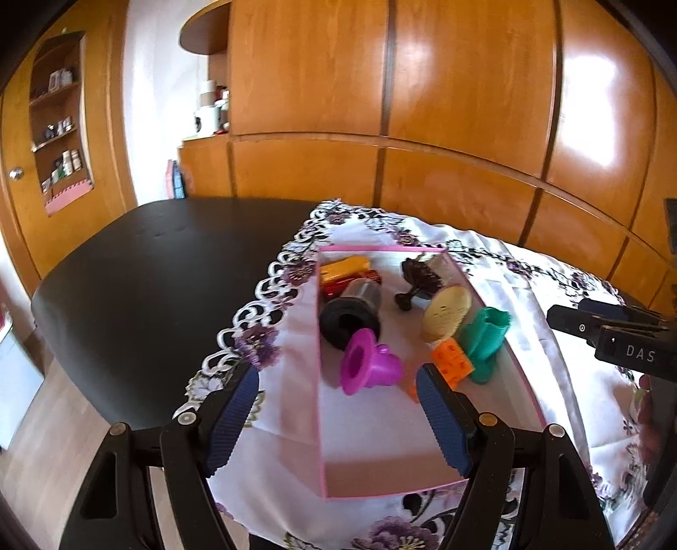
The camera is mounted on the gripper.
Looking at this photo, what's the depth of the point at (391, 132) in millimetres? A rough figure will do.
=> The camera sees the point at (391, 132) at a depth of 449 millimetres.
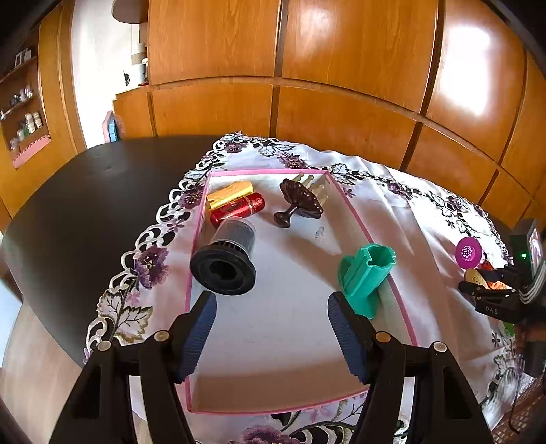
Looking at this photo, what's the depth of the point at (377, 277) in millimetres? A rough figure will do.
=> The camera sees the point at (377, 277) at a depth of 162 millimetres.
